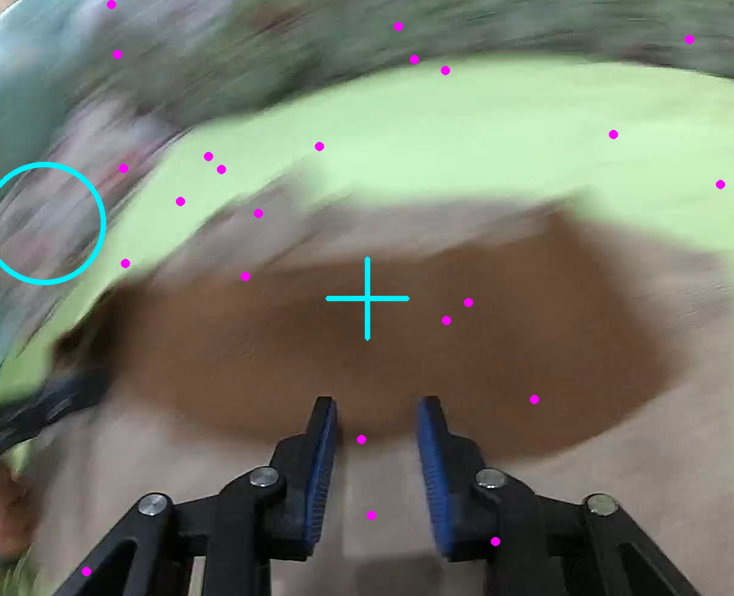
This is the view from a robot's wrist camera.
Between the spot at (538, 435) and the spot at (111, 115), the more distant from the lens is the spot at (111, 115).
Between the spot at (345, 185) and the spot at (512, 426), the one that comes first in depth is the spot at (512, 426).
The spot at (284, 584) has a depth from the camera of 4.5 inches.
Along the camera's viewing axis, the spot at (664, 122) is 6.3 inches out.
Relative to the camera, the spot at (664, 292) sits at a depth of 4.4 inches.
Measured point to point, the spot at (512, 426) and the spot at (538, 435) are 0.4 inches apart.
